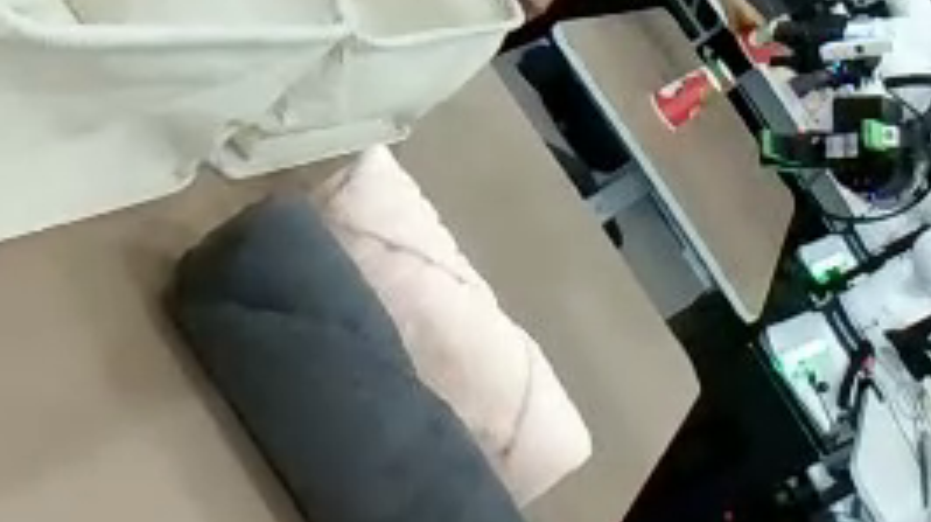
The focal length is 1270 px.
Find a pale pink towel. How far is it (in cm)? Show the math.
Location: (477, 359)
Opposite edges: (340, 177), (564, 473)
Size in pixels = √((564 − 340)² + (473 − 177)²) = 371 px
True size ≈ 20.6 cm
Distance from the camera = focal length × true size ÷ size in pixels = 1270 × 20.6 ÷ 371 = 70.5 cm
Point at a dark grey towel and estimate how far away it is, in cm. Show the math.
Location: (407, 502)
Opposite edges: (276, 471), (416, 379)
Size in pixels = √((416 − 276)² + (471 − 379)²) = 168 px
True size ≈ 7.5 cm
Distance from the camera = focal length × true size ÷ size in pixels = 1270 × 7.5 ÷ 168 = 56.7 cm
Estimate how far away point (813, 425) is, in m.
2.043
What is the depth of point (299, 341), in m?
0.553
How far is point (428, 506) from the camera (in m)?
0.554
